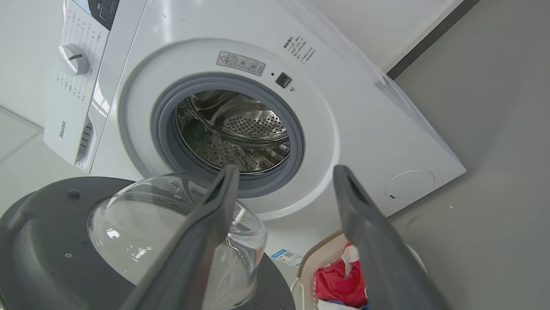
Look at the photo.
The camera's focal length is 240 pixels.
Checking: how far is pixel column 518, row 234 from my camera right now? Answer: Approx. 41.6cm
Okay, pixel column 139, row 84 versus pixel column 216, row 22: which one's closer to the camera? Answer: Pixel column 216, row 22
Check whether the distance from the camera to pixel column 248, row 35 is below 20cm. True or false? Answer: False
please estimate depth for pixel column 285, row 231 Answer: Approx. 71.4cm
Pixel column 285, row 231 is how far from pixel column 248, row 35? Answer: Approx. 53.7cm
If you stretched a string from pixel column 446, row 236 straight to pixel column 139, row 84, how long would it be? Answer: Approx. 71.9cm
